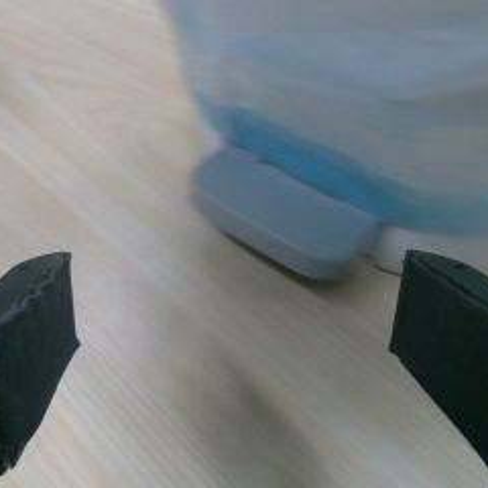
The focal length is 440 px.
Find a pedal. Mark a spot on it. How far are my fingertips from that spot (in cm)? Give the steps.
Where the fingertips would meet: pixel (229, 277), depth ≈ 11.2 cm
Pedal: pixel (285, 216), depth ≈ 15.3 cm
Ahead = object depth - fingertip depth = 15.3 - 11.2 = 4.1 cm
Right of the fingertips ≈ 2.3 cm
Down from the fingertips ≈ -1.8 cm
Total distance = sqrt(ahead^2 + right^2 + down^2) = sqrt(4.1^2 + 2.3^2 + (-1.8)^2) = 5.0 cm
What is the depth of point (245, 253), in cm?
18.2
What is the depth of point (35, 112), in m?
0.247
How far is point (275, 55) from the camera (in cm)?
12.0
